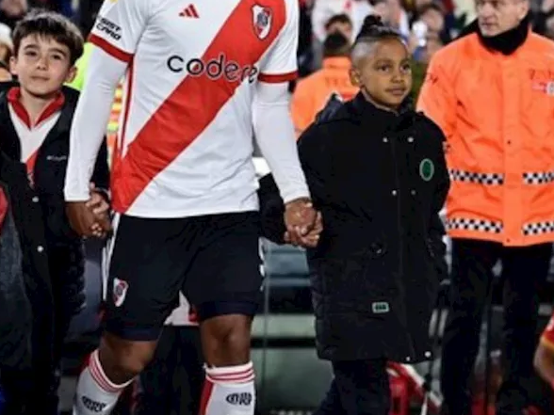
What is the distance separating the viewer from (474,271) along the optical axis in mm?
8119

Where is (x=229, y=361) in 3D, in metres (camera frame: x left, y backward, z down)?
(0.15, -6.27, 0.48)

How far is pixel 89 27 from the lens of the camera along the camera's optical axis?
14.5 metres

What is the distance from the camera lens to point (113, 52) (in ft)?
20.3

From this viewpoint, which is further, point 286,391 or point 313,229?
point 286,391

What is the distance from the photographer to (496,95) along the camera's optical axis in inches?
319

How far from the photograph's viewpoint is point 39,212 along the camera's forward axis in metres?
6.61

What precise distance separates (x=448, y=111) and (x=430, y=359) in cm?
137

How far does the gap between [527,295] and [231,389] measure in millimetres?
2303

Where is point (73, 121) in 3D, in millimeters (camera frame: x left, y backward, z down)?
(660, -6495, -277)

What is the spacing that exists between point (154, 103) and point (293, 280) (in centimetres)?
486

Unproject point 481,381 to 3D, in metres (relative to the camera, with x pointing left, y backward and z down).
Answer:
(-1.16, -11.50, 0.99)

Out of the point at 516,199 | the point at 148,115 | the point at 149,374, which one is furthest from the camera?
the point at 149,374

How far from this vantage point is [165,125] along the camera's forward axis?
20.4 ft

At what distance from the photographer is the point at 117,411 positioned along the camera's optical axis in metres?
10.0

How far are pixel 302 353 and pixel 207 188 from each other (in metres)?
4.93

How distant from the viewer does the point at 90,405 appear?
6463mm

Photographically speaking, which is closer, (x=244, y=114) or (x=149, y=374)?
(x=244, y=114)

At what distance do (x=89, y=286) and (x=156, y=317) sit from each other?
3.50m

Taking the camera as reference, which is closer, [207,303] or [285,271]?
[207,303]

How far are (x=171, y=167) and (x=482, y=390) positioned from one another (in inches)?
223

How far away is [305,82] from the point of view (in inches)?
494

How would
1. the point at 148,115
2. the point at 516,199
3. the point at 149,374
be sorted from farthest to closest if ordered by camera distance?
1. the point at 149,374
2. the point at 516,199
3. the point at 148,115
